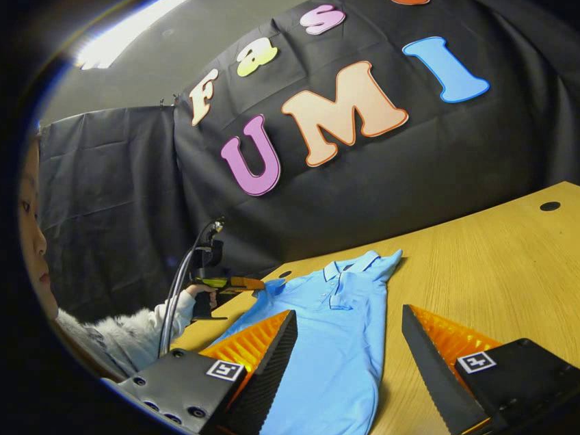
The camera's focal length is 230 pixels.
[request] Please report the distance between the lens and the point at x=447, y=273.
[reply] approx. 293mm
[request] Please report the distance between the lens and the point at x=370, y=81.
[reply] approx. 536mm
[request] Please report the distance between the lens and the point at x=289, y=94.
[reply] approx. 702mm
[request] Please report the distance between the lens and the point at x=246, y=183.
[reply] approx. 894mm
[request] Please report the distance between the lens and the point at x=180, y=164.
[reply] approx. 1120mm
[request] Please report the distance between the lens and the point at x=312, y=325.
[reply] approx. 356mm
